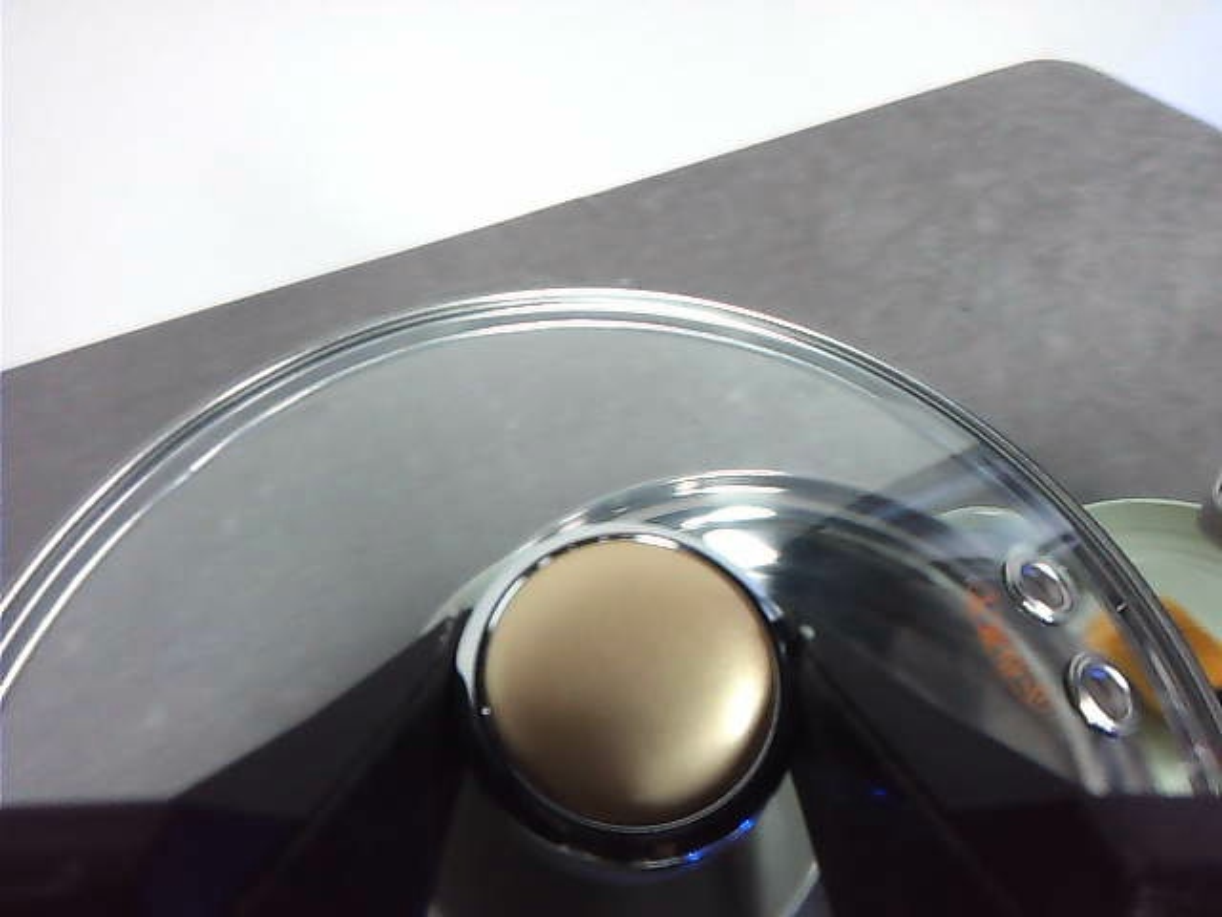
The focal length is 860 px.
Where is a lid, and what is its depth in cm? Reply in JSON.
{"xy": [472, 467], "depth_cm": 17.5}
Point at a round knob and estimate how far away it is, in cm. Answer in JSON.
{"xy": [631, 660], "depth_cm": 10.5}
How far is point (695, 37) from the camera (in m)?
0.750
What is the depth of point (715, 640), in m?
0.107
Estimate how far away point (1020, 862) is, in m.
0.065
